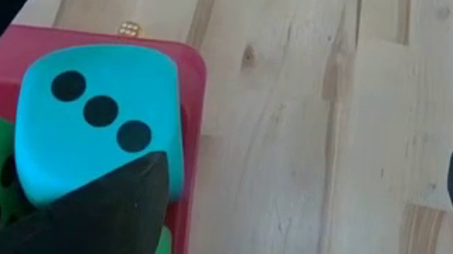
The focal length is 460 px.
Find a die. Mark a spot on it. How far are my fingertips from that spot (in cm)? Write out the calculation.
Where the fingertips would meet: pixel (313, 167), depth ~ 11.0 cm
Die: pixel (97, 112), depth ~ 22.6 cm
Ahead = object depth - fingertip depth = 22.6 - 11.0 = 11.6 cm
Right of the fingertips ~ -9.7 cm
Down from the fingertips ~ -0.7 cm
Straight-line distance = sqrt(ahead**2 + right**2 + down**2) = sqrt(11.6**2 + (-9.7)**2 + (-0.7)**2) = 15.1 cm
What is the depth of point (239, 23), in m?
0.357
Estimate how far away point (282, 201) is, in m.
0.308
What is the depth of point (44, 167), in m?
0.213
